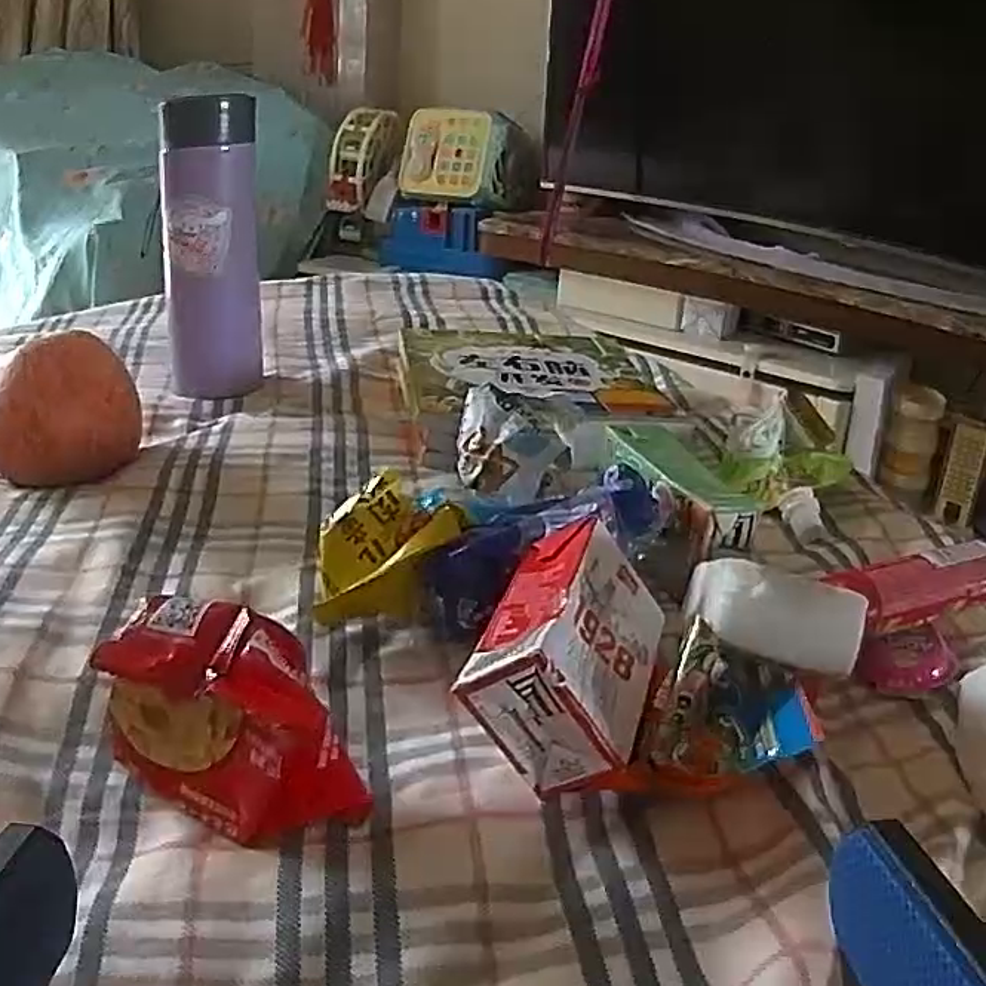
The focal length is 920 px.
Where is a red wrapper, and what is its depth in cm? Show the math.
Pixel: (217, 719)
Edge pixels: (160, 596), (272, 837)
Size in pixels = sqrt((272 - 160)^2 + (837 - 596)^2) = 266 px
Real size ≈ 7.7 cm
Distance from the camera = focal length * real size / size in pixels = 920 * 7.7 / 266 = 26.6 cm
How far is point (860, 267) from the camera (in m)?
1.343
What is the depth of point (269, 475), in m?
0.462
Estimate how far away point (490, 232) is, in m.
1.544
